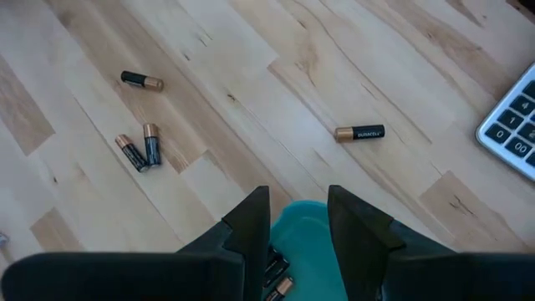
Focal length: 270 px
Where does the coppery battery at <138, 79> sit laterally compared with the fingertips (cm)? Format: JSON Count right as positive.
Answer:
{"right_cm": -16.7}
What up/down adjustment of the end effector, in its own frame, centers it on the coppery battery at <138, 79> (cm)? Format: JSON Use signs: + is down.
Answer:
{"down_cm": -2.5}
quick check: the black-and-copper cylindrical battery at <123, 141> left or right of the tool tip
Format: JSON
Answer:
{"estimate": "left"}
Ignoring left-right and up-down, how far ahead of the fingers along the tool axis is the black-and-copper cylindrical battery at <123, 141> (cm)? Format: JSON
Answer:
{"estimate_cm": 19.7}
